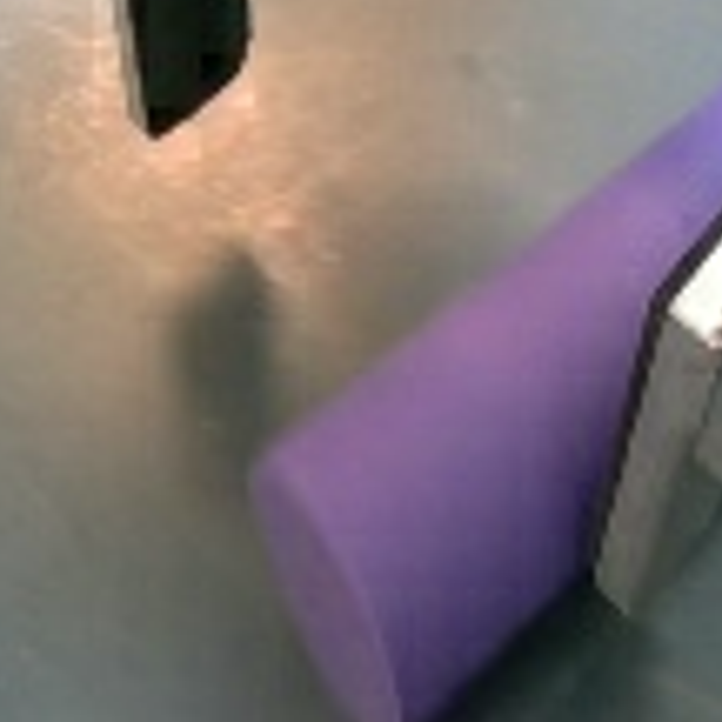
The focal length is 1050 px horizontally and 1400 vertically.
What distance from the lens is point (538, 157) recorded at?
7.51 inches

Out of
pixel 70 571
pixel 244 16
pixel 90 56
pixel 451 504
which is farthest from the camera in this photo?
pixel 90 56

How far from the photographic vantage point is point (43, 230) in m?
0.185

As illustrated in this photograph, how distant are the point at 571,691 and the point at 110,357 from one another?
0.274ft

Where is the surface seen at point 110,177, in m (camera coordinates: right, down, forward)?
(-0.045, -0.025, 0.190)

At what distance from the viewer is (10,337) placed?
0.174 meters

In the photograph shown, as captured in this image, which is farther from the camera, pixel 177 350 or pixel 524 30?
pixel 524 30

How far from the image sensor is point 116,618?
0.487 feet

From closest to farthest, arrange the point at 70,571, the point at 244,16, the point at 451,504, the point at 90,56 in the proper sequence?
1. the point at 451,504
2. the point at 70,571
3. the point at 244,16
4. the point at 90,56

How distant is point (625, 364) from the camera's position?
0.138 m

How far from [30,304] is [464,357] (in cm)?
8.3

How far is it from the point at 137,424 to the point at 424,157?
0.064 meters

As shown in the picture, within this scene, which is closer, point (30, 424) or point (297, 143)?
point (30, 424)

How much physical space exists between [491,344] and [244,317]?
0.178 feet

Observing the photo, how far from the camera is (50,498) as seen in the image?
0.519 ft

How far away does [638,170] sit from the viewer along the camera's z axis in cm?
16.2

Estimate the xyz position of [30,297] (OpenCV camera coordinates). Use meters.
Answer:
(-0.056, -0.008, 0.177)

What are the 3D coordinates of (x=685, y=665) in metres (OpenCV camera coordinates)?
(0.045, 0.032, 0.143)

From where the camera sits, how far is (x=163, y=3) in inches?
6.60

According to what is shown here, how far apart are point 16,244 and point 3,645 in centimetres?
5.9

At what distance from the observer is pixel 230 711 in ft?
0.463

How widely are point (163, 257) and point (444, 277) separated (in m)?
0.048

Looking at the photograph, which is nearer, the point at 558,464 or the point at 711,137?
the point at 558,464
